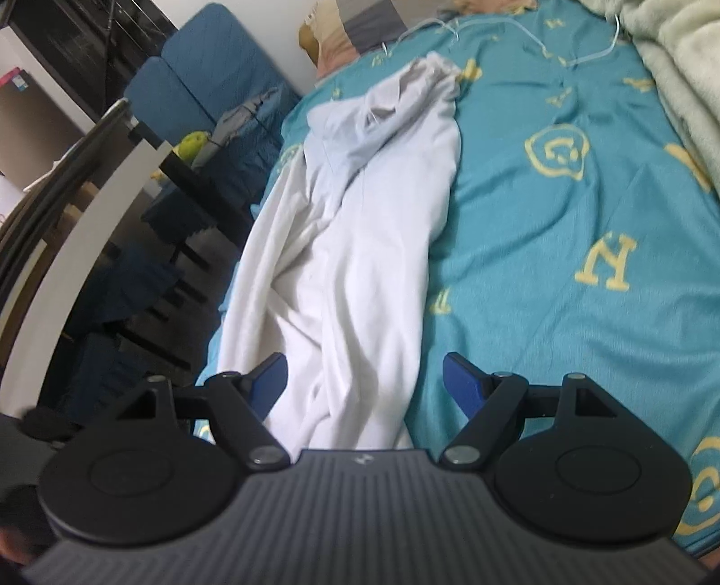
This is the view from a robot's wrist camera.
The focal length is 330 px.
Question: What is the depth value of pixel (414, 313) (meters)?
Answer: About 0.243 meters.

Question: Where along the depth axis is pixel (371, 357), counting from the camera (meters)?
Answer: 0.237 meters or so.

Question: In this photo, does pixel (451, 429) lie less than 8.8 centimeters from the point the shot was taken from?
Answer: no

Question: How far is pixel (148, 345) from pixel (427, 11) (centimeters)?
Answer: Roughly 152.6 centimeters.

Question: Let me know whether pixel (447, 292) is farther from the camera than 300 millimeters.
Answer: no

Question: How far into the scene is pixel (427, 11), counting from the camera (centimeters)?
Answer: It's roughly 74.1 centimeters from the lens.

